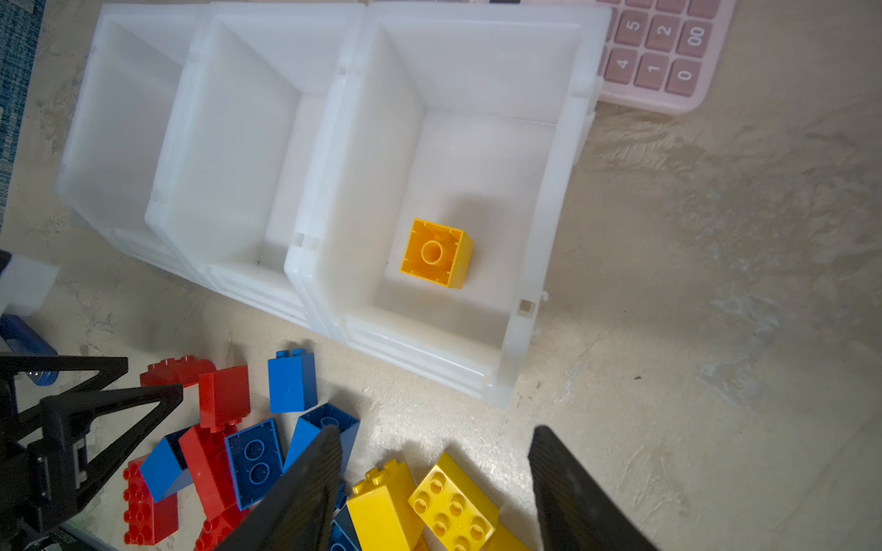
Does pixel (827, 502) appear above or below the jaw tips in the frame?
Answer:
below
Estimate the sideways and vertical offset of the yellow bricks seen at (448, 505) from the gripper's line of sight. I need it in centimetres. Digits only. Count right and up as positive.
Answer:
(0.9, -11.6)
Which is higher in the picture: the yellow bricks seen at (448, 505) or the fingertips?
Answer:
the fingertips
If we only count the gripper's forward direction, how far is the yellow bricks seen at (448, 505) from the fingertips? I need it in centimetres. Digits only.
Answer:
4.7
